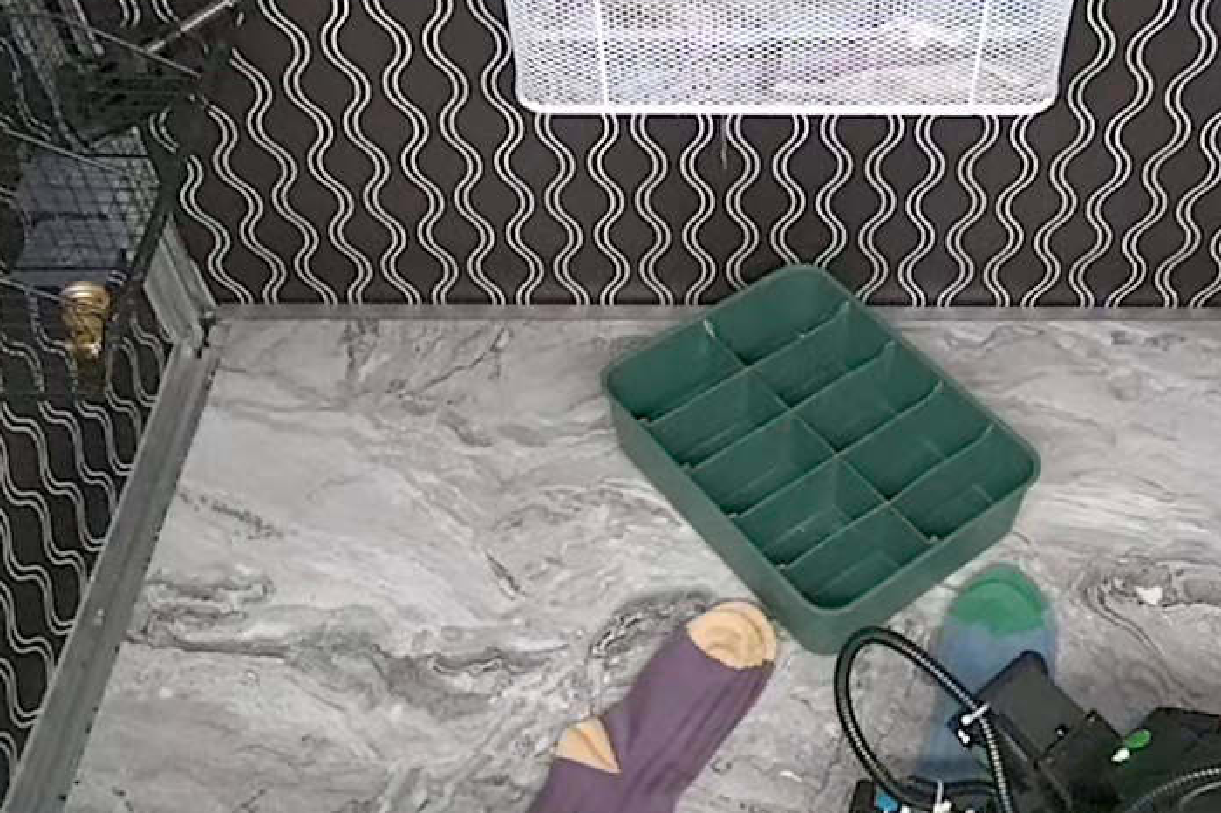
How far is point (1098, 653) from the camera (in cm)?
100.6
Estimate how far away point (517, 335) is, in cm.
121.9
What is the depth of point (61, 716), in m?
1.024
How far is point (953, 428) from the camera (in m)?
1.064
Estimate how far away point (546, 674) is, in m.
0.991
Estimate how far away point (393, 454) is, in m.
1.127
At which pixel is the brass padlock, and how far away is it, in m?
(86, 306), 0.832 m
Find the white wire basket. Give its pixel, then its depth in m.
(967, 13), 0.874 m
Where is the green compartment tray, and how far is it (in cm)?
(808, 438), 105.4 cm
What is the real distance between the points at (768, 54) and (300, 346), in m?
0.529
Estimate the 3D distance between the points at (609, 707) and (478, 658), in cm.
11.5
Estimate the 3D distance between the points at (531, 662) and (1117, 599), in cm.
46.5
